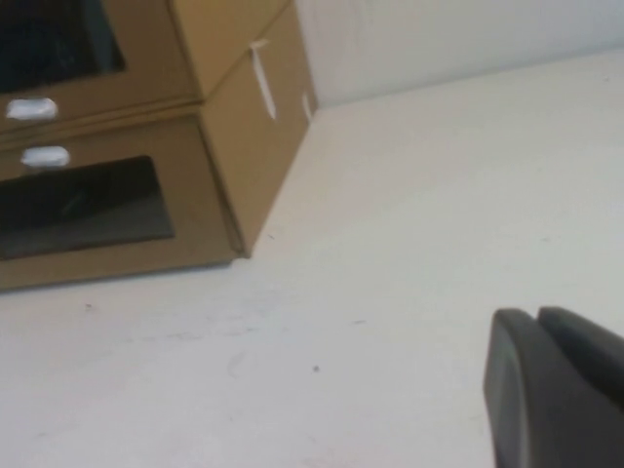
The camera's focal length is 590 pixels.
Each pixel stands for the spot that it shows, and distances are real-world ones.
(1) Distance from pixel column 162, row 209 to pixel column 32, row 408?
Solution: Approx. 16.6cm.
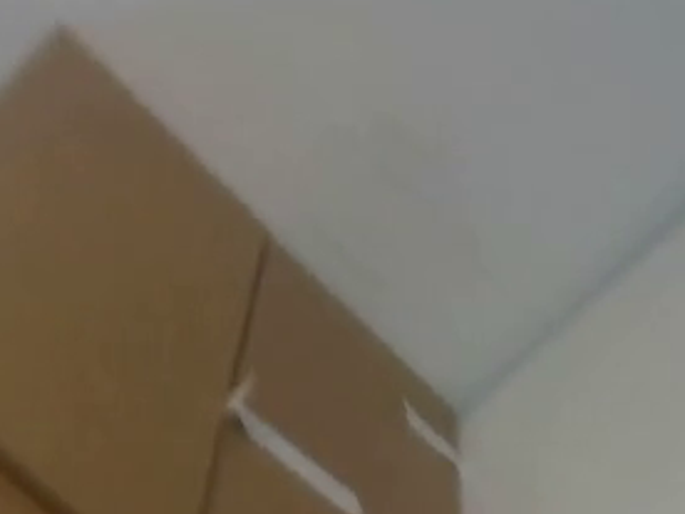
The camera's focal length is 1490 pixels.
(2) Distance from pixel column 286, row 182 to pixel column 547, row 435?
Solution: Approx. 17.1cm.
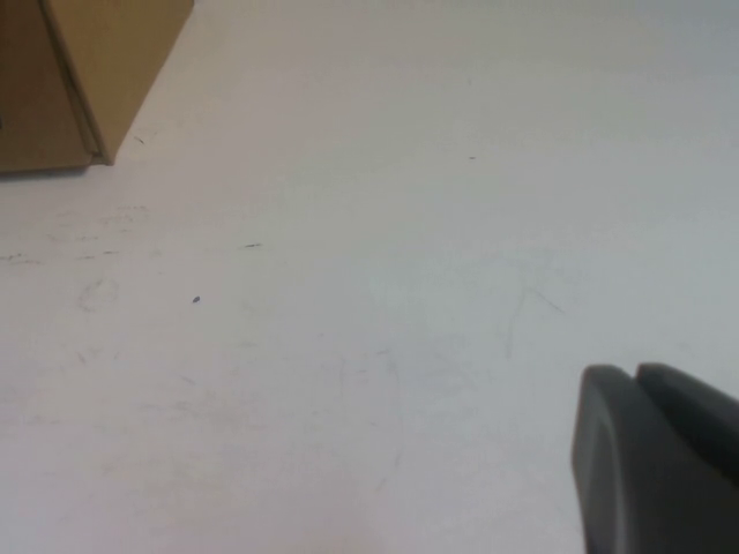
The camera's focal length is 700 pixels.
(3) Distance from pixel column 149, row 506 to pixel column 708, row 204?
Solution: Approx. 29.7cm.
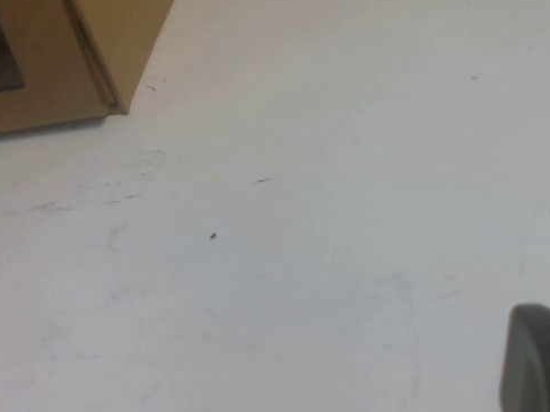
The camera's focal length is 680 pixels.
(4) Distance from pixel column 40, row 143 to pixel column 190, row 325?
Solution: Approx. 21.4cm.
